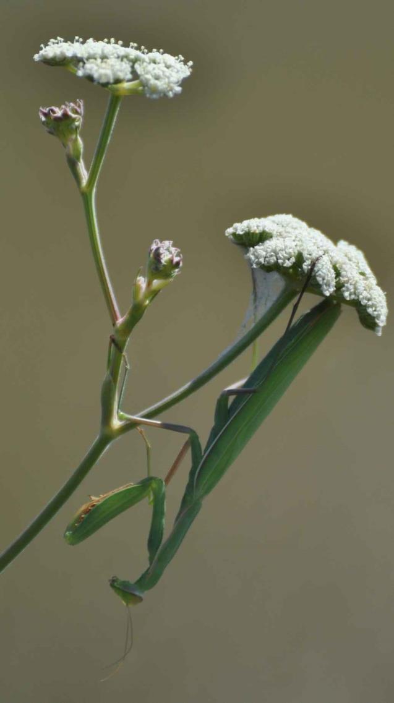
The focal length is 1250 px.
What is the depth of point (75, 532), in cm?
24.0
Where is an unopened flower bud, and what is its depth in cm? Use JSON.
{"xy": [65, 126], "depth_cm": 22.3}
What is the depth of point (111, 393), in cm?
22.4
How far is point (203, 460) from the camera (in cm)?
25.8
